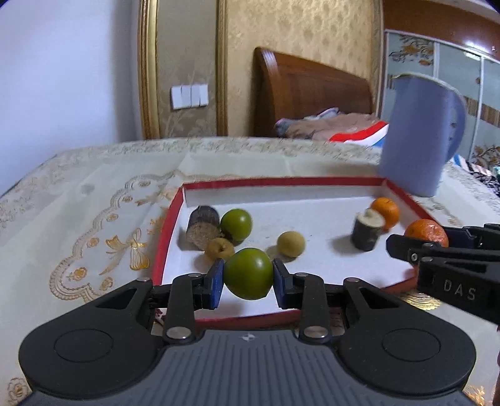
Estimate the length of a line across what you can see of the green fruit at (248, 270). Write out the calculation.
Physical size ≈ 3.2 cm
Edges: (247, 300), (249, 247)
Size in the image = sqrt((249 - 247)^2 + (300 - 247)^2) = 53 px
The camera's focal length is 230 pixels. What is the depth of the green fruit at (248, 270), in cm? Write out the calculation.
Depth = focal length * physical size / size in the image = 230 * 3.2 / 53 = 13.9 cm
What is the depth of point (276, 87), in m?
1.102
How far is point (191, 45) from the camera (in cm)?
76.4
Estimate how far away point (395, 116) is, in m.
0.370
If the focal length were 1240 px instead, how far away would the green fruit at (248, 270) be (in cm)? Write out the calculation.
Depth = focal length * physical size / size in the image = 1240 * 3.2 / 53 = 74.9 cm
